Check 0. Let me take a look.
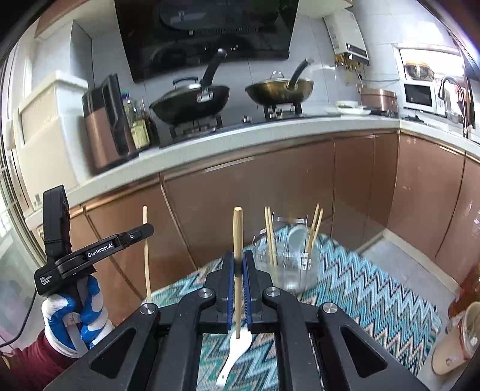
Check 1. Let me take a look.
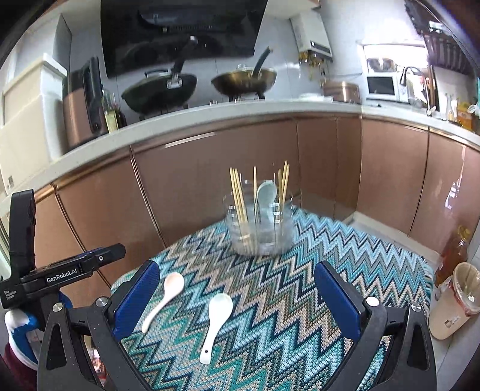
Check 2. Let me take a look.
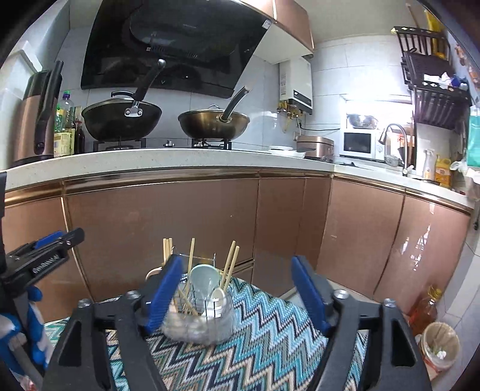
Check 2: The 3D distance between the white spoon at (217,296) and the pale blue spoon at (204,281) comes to 3.7 cm.
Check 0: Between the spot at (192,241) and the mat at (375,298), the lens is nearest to the mat at (375,298).
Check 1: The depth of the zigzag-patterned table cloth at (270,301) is 30.4 cm.
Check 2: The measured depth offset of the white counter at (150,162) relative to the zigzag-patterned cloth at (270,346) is 9.9 cm.
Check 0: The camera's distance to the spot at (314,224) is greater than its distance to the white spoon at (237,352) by 9.8 cm.
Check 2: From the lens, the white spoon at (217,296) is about 27.5 cm away.
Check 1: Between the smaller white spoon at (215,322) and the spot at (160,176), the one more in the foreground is the smaller white spoon at (215,322).
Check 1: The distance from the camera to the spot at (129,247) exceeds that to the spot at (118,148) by 10.4 cm.
